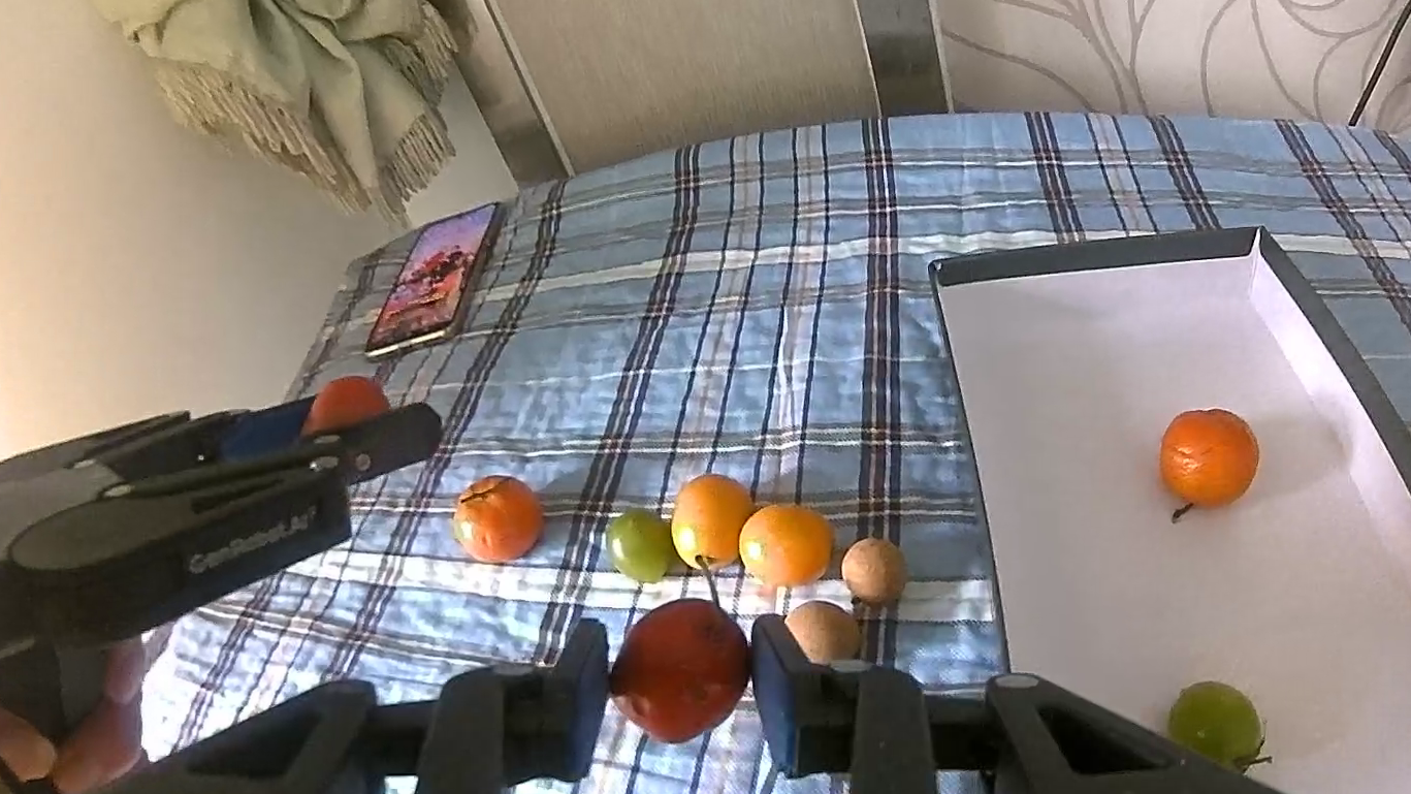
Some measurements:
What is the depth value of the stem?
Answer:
Roughly 11.5 inches
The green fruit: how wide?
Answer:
Roughly 1.0 inches
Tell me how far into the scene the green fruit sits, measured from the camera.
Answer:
Roughly 11.8 inches
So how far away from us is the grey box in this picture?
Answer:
Roughly 12.7 inches
